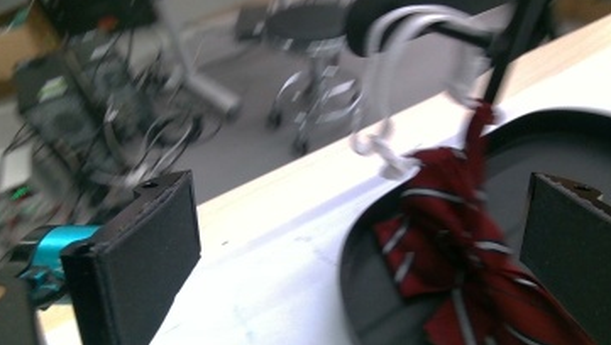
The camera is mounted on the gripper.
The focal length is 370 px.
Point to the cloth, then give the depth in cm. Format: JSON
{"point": [462, 264], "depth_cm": 23.0}
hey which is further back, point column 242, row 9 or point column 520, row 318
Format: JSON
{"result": "point column 242, row 9"}
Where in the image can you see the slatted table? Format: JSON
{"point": null}
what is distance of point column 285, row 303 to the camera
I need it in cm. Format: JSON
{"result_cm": 25.8}
